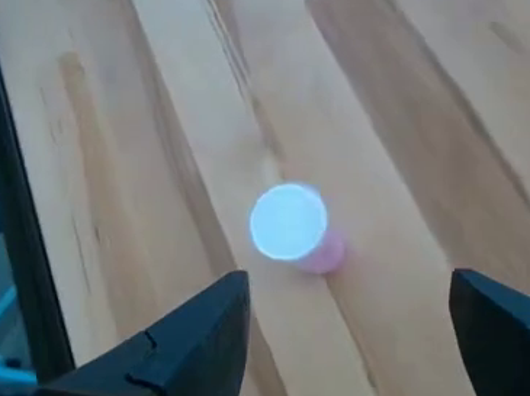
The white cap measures 0.026 m across.
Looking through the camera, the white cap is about 0.160 m away.
